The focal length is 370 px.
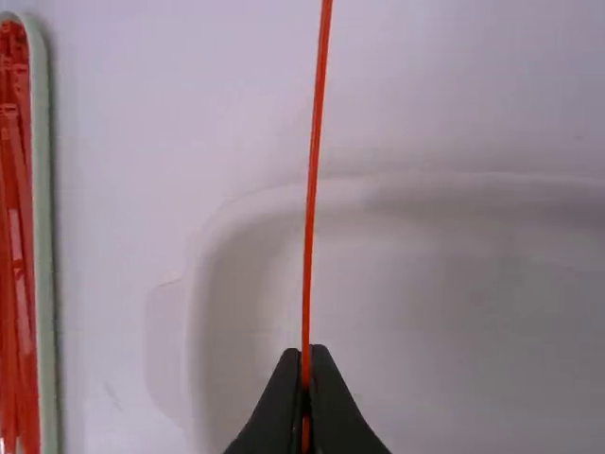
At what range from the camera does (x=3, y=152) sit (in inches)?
10.22

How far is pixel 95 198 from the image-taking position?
0.790ft

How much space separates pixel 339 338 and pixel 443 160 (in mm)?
89

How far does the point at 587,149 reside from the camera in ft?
0.42

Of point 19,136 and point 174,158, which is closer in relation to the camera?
point 174,158

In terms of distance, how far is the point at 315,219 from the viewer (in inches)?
6.14

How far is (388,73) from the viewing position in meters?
0.16

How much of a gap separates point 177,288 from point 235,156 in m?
0.08

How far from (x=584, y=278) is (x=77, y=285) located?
11.15 inches

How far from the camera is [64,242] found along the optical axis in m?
0.26

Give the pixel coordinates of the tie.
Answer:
(314, 170)

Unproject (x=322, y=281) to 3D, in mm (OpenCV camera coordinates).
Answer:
(9, 23, 170)

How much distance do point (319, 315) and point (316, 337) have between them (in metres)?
0.01

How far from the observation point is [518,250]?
134mm

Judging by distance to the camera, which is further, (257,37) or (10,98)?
(10,98)

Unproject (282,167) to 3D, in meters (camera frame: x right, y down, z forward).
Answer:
(-0.010, -0.031, 0.180)

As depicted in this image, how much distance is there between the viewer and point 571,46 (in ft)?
0.42
